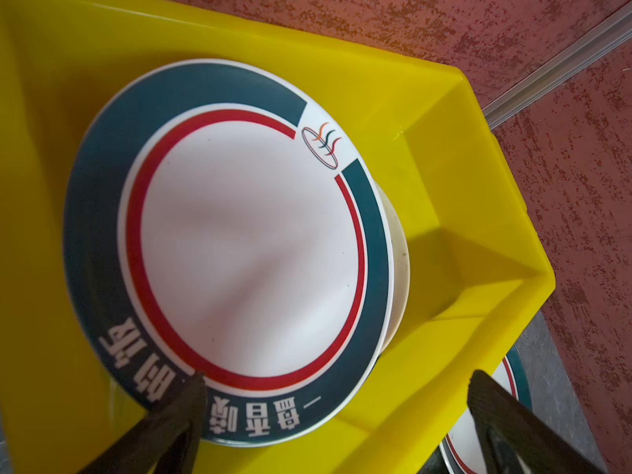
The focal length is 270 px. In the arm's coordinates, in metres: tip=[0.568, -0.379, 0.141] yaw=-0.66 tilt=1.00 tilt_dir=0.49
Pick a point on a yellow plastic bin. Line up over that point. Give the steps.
Yellow plastic bin: pixel (49, 55)
Spot straight below the gripper: (289, 378)
Gap right in the image ~ -0.121 m
Gap up in the image ~ 0.118 m
Image right, in the arm's axes = (cos(yaw), sin(yaw)) = (cos(-0.66), sin(-0.66)) = (0.790, -0.613)
Image up, in the arm's axes = (-sin(yaw), cos(yaw)) = (0.613, 0.790)
Move = gap right * image right + gap up * image up = -0.121 * (0.790, -0.613) + 0.118 * (0.613, 0.790) = (-0.023, 0.167) m
New position = tip + move = (0.568, -0.379) + (-0.023, 0.167) = (0.545, -0.212) m
Length of the move = sqrt((-0.023)**2 + 0.167**2) = 0.169 m
Lined up before the move (within 0.02 m)? 0.169 >= 0.02, so no
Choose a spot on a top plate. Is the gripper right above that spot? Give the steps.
Top plate: pixel (228, 257)
Spot straight below the gripper: (289, 378)
Gap right in the image ~ -0.036 m
Gap up in the image ~ 0.053 m
Image right, in the arm's axes = (cos(yaw), sin(yaw)) = (cos(-0.66), sin(-0.66)) = (0.790, -0.613)
Image up, in the arm's axes = (-sin(yaw), cos(yaw)) = (0.613, 0.790)
Move = gap right * image right + gap up * image up = -0.036 * (0.790, -0.613) + 0.053 * (0.613, 0.790) = (0.004, 0.064) m
New position = tip + move = (0.568, -0.379) + (0.004, 0.064) = (0.572, -0.315) m
Length of the move = sqrt(0.004**2 + 0.064**2) = 0.064 m
Lined up (within 0.02 m)? 0.064 >= 0.02, so no
